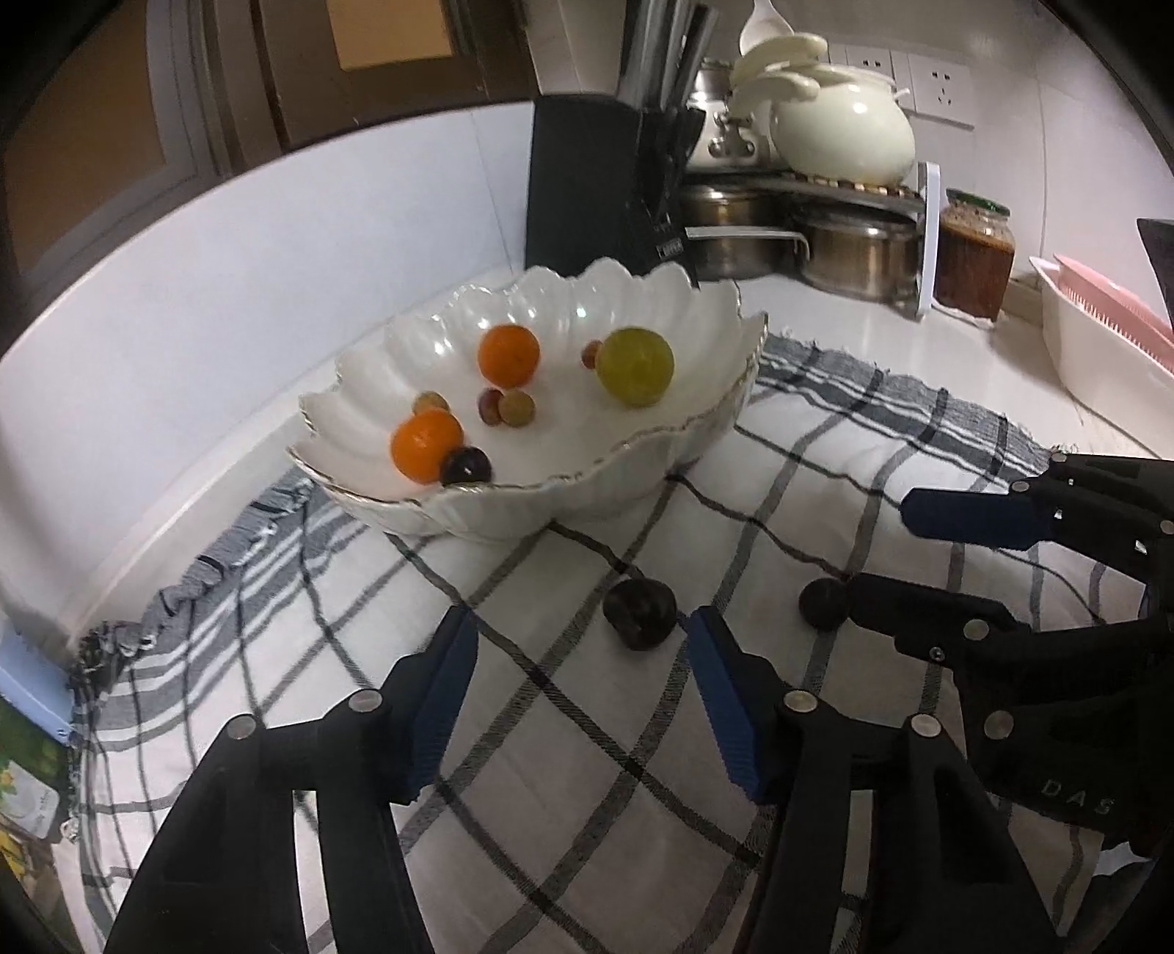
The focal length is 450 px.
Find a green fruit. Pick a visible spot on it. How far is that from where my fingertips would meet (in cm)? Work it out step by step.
Where the fingertips would meet: at (581, 616), depth ~ 13.1 cm
Green fruit: at (633, 362), depth ~ 25.5 cm
Forward = object depth - fingertip depth = 25.5 - 13.1 = 12.4 cm
Right of the fingertips ~ 3.0 cm
Down from the fingertips ~ -11.4 cm
Distance = sqrt(forward**2 + right**2 + down**2) = sqrt(12.4**2 + 3.0**2 + (-11.4)**2) = 17.1 cm
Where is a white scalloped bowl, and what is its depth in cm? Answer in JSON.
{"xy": [422, 356], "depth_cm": 33.0}
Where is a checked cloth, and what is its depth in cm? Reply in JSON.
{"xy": [580, 816], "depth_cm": 12.7}
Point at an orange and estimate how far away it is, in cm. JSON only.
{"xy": [507, 356], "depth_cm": 30.4}
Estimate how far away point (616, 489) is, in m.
0.177
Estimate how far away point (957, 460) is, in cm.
20.5
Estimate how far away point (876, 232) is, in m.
0.322
